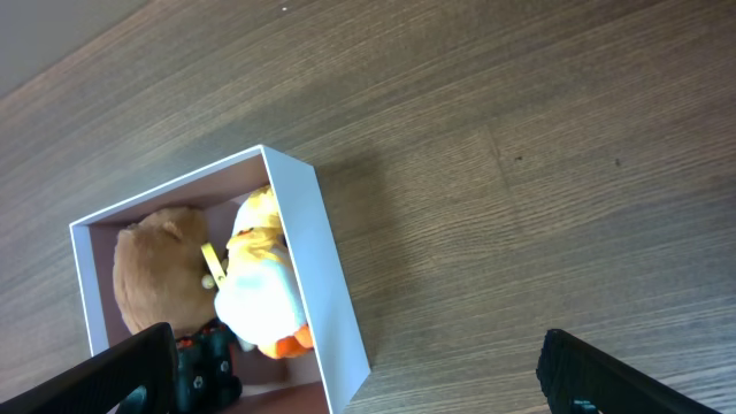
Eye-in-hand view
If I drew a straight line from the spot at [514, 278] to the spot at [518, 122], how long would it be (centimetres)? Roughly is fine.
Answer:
13 cm
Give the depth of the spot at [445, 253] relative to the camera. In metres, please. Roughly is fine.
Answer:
0.31 m
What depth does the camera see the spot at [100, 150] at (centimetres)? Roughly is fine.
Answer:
42 cm
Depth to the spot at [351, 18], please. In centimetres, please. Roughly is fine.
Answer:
35 cm
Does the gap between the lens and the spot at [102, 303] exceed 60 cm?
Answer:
no
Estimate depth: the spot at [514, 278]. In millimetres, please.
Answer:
295 mm
